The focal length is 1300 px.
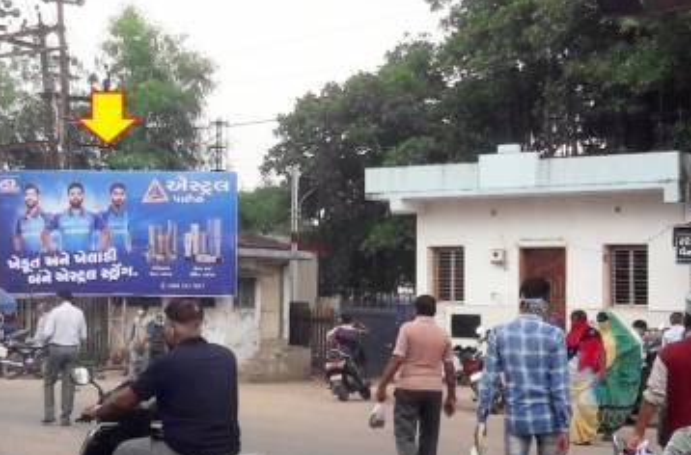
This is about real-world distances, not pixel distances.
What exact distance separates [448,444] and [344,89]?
21918mm

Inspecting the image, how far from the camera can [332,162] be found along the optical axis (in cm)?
3804

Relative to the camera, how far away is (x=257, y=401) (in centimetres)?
2372

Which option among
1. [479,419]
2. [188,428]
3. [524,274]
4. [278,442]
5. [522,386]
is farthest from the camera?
[524,274]

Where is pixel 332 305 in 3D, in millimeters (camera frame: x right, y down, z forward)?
(-321, 1944, 32465)

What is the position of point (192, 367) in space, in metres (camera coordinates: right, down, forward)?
(-0.83, 0.76, 7.00)

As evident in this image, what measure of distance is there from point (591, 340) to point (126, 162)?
88.1 ft

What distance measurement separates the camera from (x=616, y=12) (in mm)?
16822

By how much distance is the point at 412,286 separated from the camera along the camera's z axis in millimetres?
36842

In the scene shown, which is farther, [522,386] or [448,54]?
[448,54]

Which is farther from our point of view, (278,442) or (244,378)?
(244,378)

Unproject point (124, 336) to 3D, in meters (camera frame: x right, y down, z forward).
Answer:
(-5.45, 2.69, 31.76)

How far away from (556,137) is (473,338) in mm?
7539

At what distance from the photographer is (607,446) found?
700 inches

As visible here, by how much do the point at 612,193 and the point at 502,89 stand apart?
25.7ft

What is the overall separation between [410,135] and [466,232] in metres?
7.93

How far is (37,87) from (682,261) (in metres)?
31.3

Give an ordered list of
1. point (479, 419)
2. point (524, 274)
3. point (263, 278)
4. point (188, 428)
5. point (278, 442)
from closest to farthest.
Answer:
point (188, 428)
point (479, 419)
point (278, 442)
point (524, 274)
point (263, 278)

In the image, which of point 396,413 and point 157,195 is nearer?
point 396,413

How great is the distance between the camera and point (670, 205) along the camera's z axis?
86.8 ft

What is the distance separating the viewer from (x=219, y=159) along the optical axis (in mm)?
44563

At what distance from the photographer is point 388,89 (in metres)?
37.0

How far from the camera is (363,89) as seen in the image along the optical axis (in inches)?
1468
